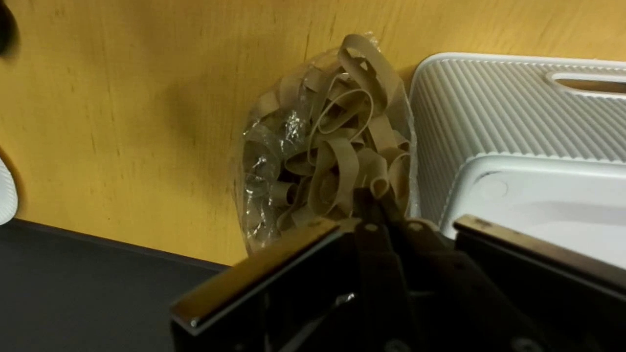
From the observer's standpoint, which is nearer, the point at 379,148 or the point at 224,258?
the point at 379,148

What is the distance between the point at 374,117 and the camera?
20.7 centimetres

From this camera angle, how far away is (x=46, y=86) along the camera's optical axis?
39.8 centimetres

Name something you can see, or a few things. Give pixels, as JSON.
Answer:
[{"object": "rubber band", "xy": [379, 187]}]

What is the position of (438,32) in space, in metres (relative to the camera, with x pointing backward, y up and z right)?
(-0.296, 0.120, 0.103)

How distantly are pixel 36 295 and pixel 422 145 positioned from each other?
1.767 ft

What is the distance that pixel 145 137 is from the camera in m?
0.42

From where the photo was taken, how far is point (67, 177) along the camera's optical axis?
0.47 meters

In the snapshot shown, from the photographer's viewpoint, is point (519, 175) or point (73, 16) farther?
point (73, 16)

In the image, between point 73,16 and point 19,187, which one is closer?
point 73,16

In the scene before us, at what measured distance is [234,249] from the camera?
0.51 metres

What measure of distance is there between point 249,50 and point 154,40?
9.5cm

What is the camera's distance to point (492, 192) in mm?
200

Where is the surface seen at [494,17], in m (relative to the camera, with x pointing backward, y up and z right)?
(-0.284, 0.126, 0.142)

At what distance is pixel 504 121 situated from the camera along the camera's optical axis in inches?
8.40

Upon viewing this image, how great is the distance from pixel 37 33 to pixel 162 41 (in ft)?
0.44

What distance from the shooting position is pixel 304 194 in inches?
9.16

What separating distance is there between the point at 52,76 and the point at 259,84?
233 mm
